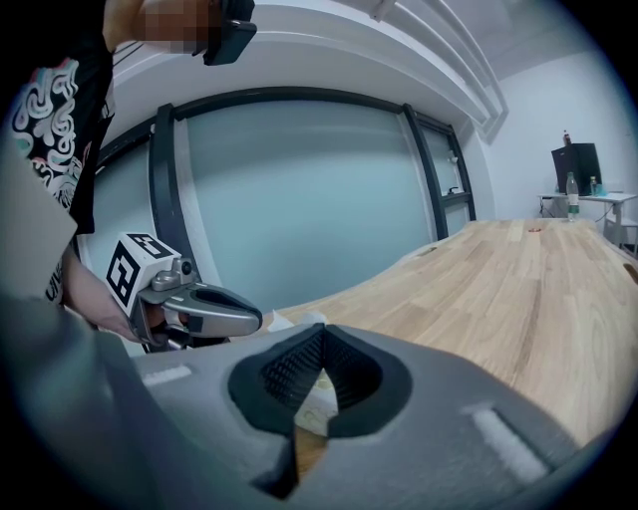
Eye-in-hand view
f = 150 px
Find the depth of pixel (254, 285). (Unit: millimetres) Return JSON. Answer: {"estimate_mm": 710}
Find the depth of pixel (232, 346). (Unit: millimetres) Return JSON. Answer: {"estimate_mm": 58}
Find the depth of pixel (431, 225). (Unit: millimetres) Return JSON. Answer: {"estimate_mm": 1134}
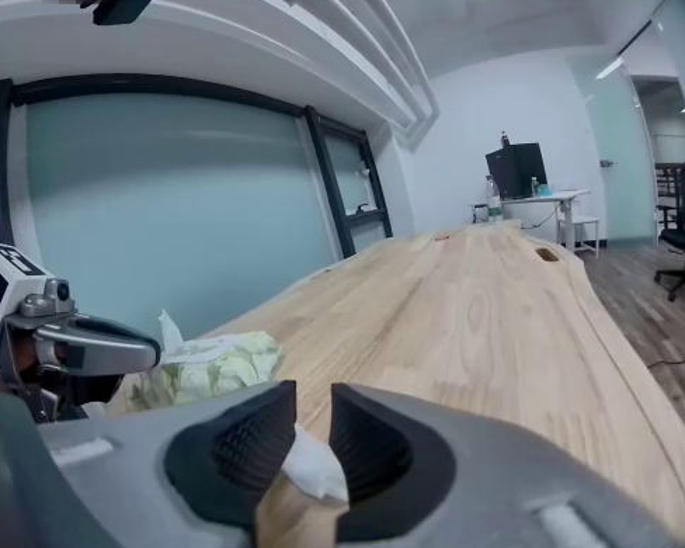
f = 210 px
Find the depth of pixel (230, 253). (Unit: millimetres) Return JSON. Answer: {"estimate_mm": 900}
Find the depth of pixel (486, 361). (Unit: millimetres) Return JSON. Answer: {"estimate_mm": 194}
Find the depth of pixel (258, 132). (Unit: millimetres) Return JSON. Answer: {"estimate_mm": 1067}
